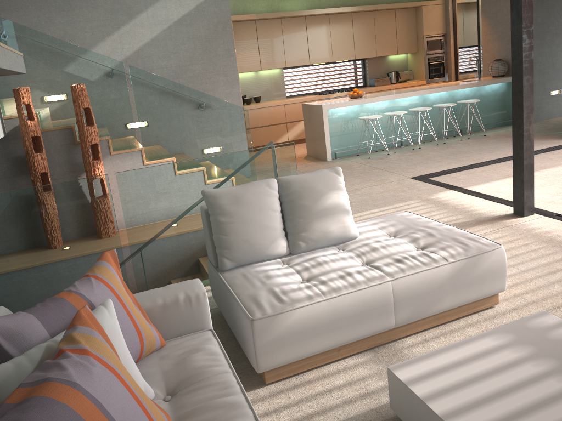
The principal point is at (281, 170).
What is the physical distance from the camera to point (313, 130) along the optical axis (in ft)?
26.4

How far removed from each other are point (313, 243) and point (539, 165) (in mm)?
4349

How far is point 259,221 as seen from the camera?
9.70 feet

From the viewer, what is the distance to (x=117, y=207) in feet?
17.5

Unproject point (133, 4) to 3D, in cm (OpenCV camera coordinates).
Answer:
(-194, -217, 637)

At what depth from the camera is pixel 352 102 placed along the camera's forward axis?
7.76m

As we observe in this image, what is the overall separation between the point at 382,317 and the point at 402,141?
5974 millimetres

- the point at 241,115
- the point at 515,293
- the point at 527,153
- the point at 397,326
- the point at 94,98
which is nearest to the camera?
the point at 397,326

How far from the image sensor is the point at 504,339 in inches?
86.1

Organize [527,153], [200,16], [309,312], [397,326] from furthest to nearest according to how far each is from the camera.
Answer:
1. [200,16]
2. [527,153]
3. [397,326]
4. [309,312]

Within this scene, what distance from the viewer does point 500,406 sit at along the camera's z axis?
1.79 metres

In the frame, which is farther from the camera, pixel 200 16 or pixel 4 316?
pixel 200 16

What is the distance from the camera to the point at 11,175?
193 inches

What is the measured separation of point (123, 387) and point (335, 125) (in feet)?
22.2

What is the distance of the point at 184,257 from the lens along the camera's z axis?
3.58 m

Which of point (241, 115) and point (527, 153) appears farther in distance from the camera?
point (241, 115)

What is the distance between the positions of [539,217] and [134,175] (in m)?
3.45

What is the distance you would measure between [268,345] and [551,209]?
3417 mm

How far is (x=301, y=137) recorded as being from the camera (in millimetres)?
9758

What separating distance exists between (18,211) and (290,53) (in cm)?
725

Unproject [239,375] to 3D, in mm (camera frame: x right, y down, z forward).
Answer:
(-218, 1083, 2554)

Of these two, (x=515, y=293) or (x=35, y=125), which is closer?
(x=515, y=293)

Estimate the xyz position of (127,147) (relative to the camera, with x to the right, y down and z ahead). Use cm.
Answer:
(-170, -24, 535)
